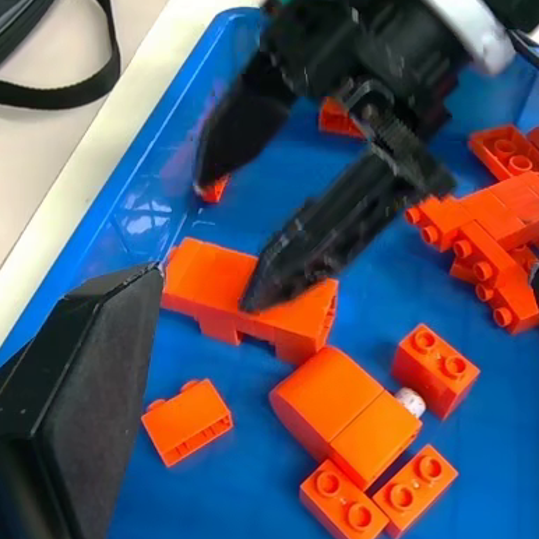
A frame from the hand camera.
[request] Working leftmost-first in the camera view, which should be grasped before the other, the orange brick seen at (337, 503) or the squarish orange block seen at (185, 423)?
[reply] the squarish orange block
[request] Which way do you tap the squarish orange block seen at (185, 423), left or right in this view, to open the gap between it and the orange brick seen at (337, 503)?
[reply] left
